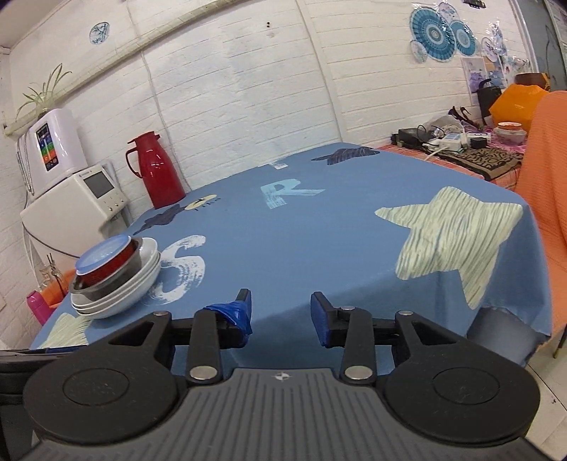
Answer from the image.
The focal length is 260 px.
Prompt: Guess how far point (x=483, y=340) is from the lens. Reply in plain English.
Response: By my estimate, point (x=483, y=340) is 38.7 centimeters from the camera.

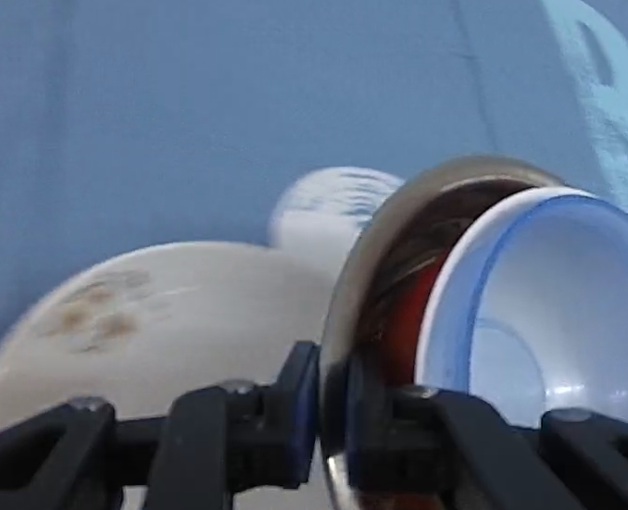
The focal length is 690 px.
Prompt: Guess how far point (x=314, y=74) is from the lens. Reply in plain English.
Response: By my estimate, point (x=314, y=74) is 36.6 centimeters from the camera.

